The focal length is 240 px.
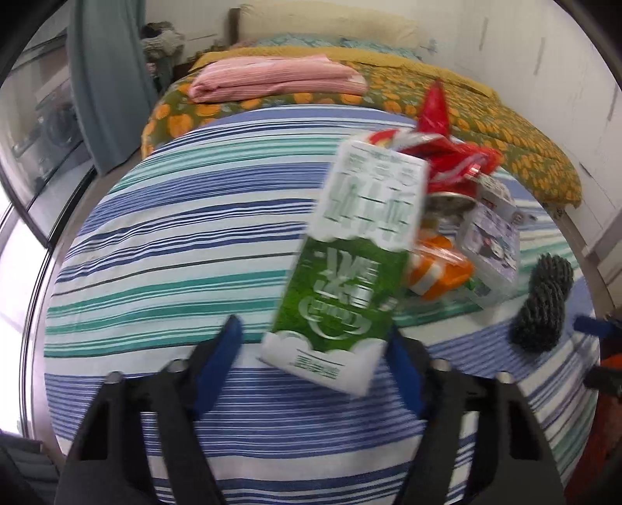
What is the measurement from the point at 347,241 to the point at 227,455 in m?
0.122

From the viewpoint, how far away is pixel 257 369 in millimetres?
116

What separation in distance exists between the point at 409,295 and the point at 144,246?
0.205 metres

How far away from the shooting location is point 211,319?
13.1cm

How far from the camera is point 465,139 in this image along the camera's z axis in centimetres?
41.3

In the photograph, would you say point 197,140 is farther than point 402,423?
Yes

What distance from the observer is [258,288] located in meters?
0.146

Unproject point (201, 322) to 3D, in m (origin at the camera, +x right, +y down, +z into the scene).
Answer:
(-0.065, 0.038, 0.129)

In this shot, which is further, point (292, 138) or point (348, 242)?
point (292, 138)

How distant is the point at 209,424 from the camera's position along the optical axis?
0.094m

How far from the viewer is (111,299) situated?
0.426 ft

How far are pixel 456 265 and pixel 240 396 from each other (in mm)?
144

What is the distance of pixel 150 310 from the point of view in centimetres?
13.0

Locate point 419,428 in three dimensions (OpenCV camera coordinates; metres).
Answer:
(0.060, 0.093, 0.096)

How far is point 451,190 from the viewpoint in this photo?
126 millimetres

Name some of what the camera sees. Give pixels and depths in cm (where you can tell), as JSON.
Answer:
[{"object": "folded pink blanket", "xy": [280, 78], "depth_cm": 34.7}, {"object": "striped table", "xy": [175, 232], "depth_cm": 17.0}, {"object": "bed", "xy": [505, 117]}]

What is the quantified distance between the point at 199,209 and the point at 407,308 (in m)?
0.180

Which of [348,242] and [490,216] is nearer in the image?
[348,242]
